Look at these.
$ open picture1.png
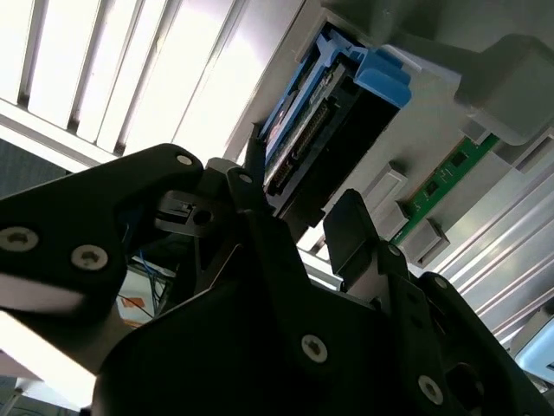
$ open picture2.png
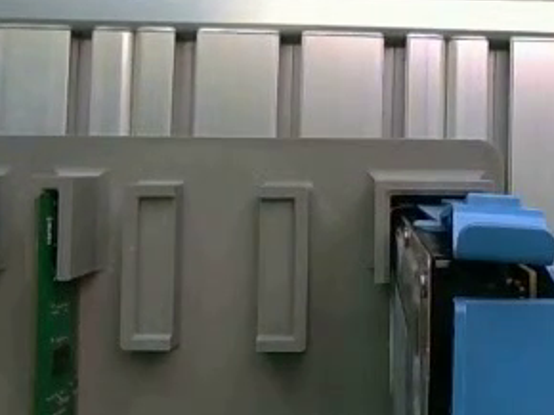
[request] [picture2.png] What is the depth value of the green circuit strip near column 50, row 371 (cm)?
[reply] 27.7
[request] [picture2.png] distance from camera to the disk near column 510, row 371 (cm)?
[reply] 12.4
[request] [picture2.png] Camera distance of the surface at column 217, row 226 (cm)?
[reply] 28.4
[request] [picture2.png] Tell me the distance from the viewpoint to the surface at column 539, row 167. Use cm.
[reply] 27.5
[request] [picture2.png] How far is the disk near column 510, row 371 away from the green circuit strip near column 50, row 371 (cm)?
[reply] 19.2
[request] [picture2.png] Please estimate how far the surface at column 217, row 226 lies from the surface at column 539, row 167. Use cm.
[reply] 12.2
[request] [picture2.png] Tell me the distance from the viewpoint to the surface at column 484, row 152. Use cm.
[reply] 27.2
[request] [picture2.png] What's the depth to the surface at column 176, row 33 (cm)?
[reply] 29.4
